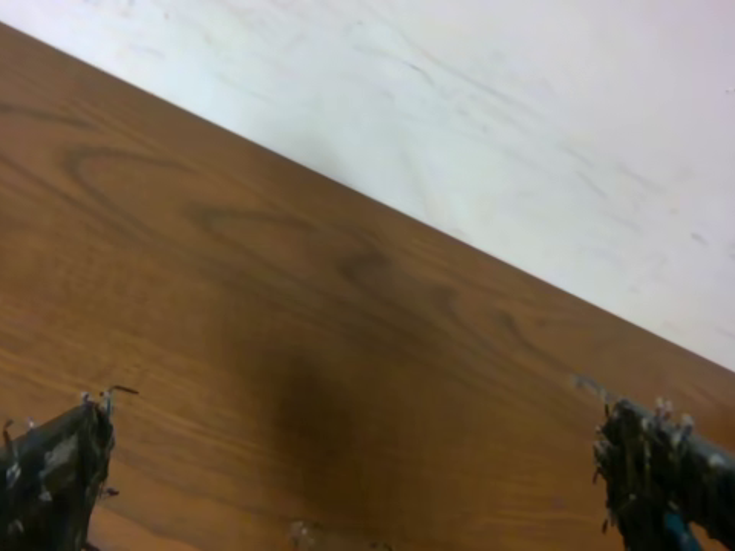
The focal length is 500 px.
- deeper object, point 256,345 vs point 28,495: point 256,345
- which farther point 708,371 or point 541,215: point 708,371
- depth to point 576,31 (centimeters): 34.8
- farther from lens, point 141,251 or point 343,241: point 343,241
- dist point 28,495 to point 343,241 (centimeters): 39.2
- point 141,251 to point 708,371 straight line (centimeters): 62.8
